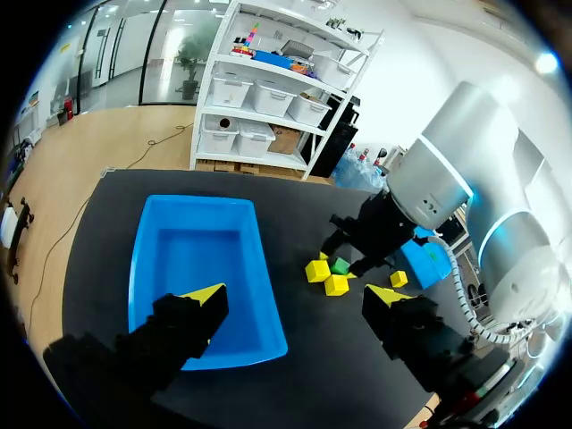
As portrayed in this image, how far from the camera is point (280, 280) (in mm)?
305

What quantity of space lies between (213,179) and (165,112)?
2.386m

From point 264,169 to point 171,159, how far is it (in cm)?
87.1

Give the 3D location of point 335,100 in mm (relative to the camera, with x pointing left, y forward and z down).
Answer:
(-388, 1508, -1123)

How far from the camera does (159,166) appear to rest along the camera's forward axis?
3.961 feet

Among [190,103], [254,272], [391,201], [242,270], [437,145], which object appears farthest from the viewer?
[190,103]

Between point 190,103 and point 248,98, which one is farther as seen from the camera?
point 190,103

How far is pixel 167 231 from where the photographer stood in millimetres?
266

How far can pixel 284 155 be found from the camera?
1757mm

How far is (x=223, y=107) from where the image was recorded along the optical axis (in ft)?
3.619

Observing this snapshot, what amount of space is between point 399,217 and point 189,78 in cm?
270.2

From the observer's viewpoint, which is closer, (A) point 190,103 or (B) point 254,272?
(B) point 254,272

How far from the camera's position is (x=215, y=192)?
37.1cm

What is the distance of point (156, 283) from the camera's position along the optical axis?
0.206m

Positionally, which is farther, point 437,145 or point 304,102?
point 304,102

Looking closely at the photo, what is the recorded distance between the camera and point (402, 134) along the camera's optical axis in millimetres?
2322

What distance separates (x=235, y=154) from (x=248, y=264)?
1.390m

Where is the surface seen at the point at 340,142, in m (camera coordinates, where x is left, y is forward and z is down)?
(-0.453, 1.741, -0.761)

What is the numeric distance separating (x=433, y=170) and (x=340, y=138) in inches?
68.49

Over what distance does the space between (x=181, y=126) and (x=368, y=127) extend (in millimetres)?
2286

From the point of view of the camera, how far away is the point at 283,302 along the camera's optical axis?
279mm

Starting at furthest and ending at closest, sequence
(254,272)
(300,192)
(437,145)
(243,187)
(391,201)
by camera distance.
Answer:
(300,192)
(243,187)
(254,272)
(391,201)
(437,145)

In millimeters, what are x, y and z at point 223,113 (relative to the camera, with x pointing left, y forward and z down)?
(500, 1112, -745)
